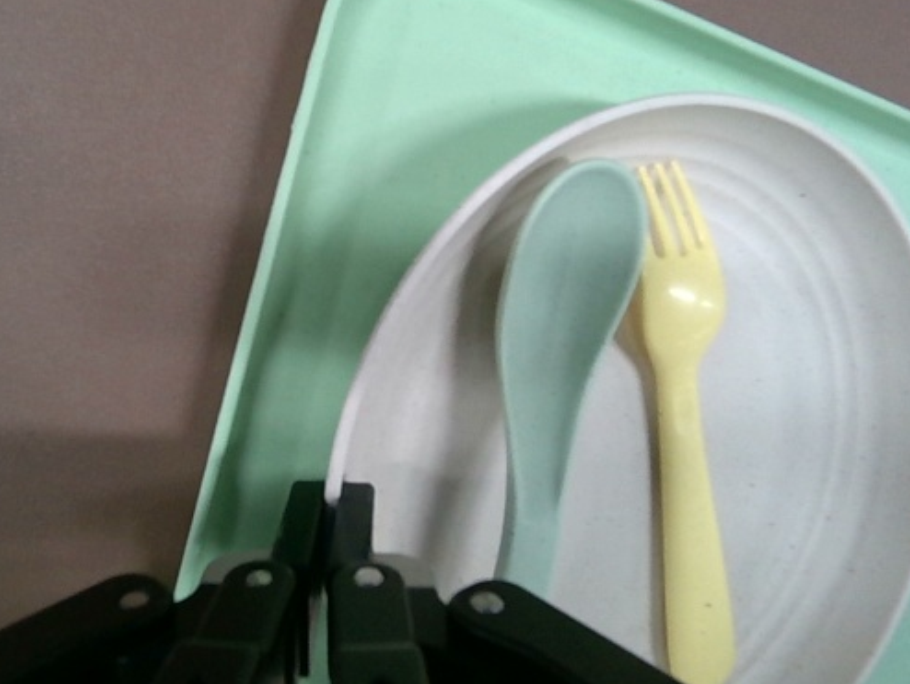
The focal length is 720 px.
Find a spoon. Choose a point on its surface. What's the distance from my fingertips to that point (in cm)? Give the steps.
Where the fingertips would meet: pixel (331, 552), depth ≈ 16.4 cm
Spoon: pixel (573, 270), depth ≈ 16.0 cm
Forward = object depth - fingertip depth = 16.0 - 16.4 = -0.4 cm
Right of the fingertips ≈ 5.5 cm
Down from the fingertips ≈ -6.5 cm
Total distance = √(forward² + right² + down²) = √((-0.4)² + 5.5² + (-6.5)²) = 8.5 cm
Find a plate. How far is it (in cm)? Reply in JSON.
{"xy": [822, 371], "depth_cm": 19.7}
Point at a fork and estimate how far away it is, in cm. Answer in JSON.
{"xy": [684, 294], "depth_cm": 17.6}
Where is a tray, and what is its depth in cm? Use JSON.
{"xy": [466, 39], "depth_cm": 18.2}
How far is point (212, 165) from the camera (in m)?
0.171
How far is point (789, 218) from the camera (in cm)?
18.2
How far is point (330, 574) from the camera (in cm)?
12.6
